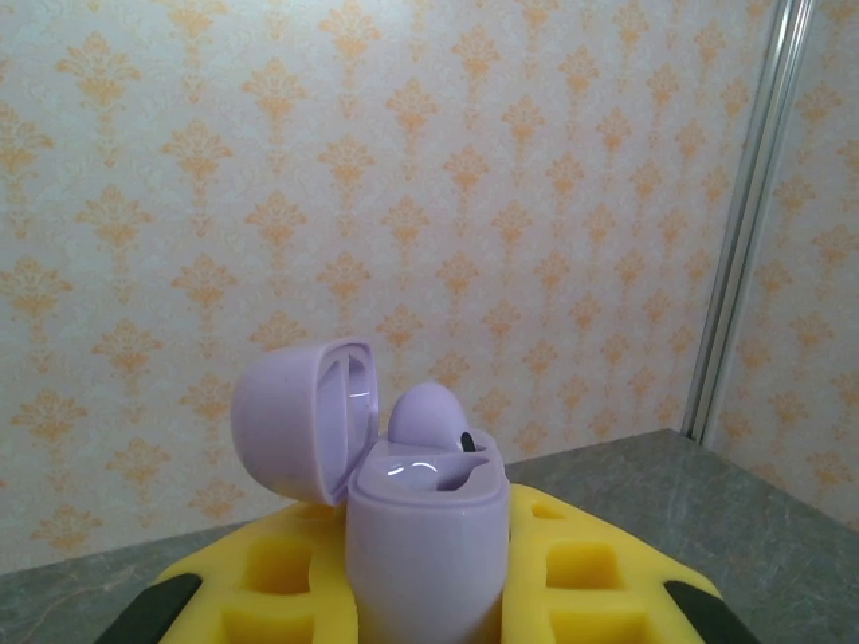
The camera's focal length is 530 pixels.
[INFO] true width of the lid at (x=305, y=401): 19 mm.
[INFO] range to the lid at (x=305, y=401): 61 mm.
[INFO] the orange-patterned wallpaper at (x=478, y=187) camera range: 621 mm.
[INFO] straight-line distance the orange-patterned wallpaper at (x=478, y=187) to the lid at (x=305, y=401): 591 mm.
